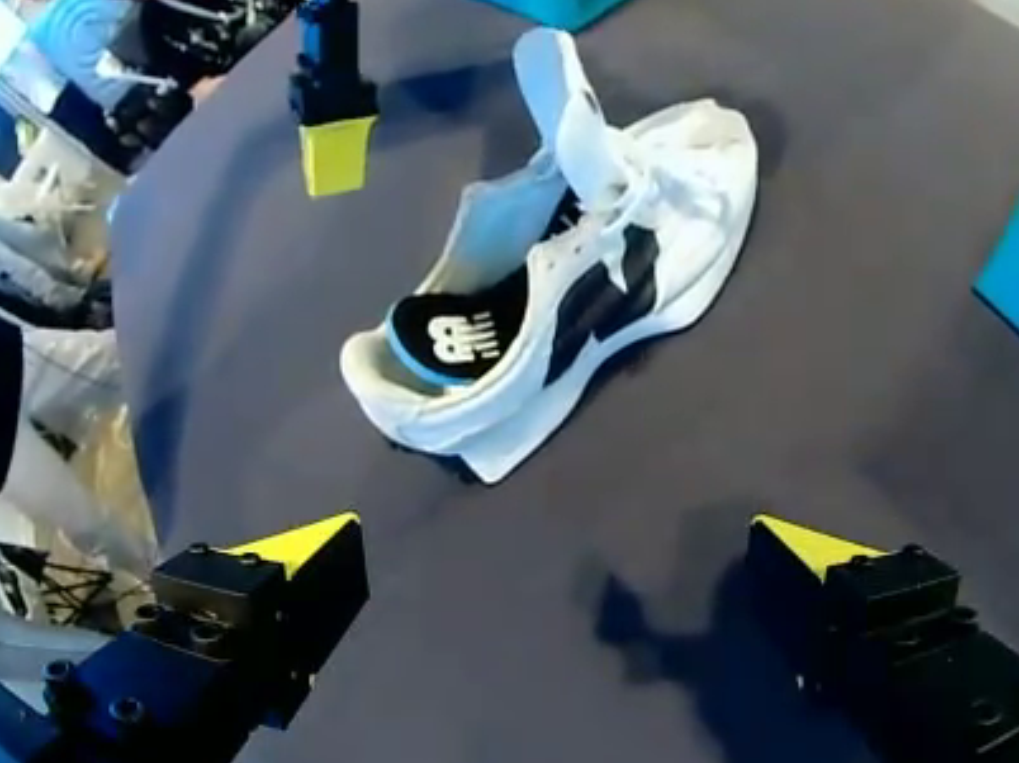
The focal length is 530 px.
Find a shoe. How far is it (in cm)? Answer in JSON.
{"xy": [599, 252], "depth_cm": 26.0}
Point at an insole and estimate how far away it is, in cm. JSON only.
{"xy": [447, 335], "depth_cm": 27.5}
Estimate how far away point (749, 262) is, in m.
0.32
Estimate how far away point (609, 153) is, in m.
0.23
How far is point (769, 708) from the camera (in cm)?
22.3
